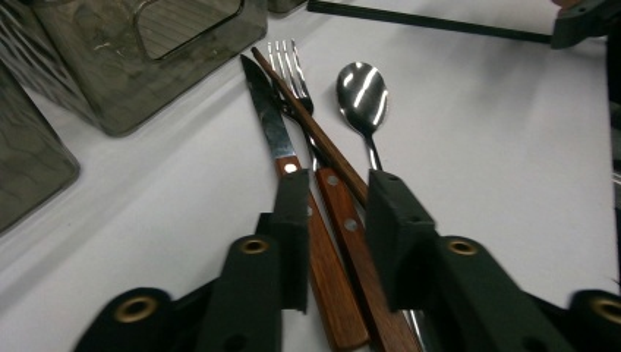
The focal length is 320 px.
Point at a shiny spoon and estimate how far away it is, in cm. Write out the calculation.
Position in the image: (362, 91)
Endpoints: (343, 115), (384, 115)
Apparent size = 384 - 343 = 41 px
Real size ~ 2.7 cm
Depth = focal length * real size / apparent size = 320 * 2.7 / 41 = 21.1 cm
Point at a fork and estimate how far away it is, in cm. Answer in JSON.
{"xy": [289, 69], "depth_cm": 23.4}
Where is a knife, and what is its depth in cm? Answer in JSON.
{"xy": [274, 135], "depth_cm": 18.7}
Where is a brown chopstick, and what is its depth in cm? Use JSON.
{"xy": [308, 125], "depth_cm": 19.0}
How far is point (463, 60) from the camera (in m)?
0.264
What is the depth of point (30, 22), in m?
0.130
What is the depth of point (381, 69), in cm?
24.5
